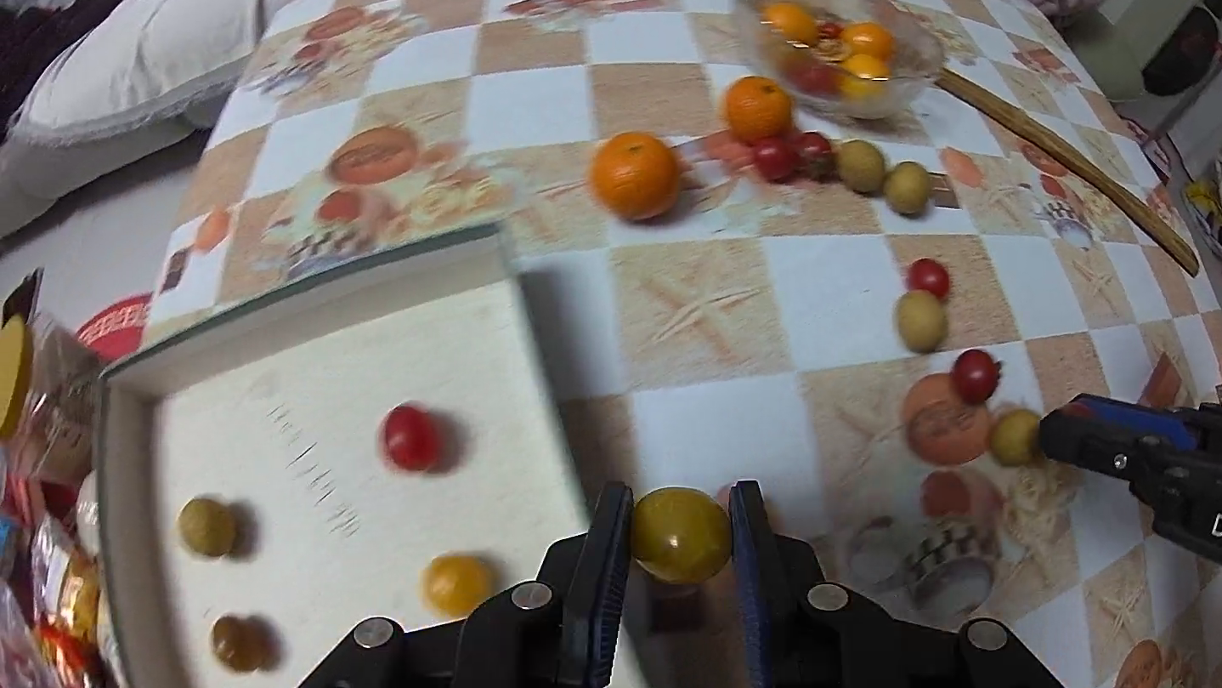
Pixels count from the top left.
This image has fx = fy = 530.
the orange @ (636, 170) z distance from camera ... 19.6 centimetres.
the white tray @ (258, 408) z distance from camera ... 16.2 centimetres.
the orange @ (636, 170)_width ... 3.7 centimetres.
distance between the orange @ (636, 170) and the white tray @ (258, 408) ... 18.4 centimetres.
